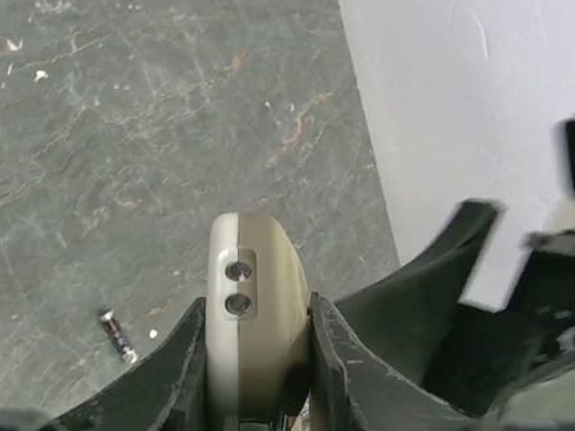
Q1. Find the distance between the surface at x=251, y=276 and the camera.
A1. 116 millimetres.

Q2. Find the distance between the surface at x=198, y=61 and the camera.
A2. 535 millimetres.

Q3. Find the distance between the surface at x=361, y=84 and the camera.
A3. 823 millimetres.

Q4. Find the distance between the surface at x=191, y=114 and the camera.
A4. 515 millimetres.

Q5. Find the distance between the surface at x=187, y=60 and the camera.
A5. 524 millimetres.

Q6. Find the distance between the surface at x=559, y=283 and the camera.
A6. 261 millimetres.

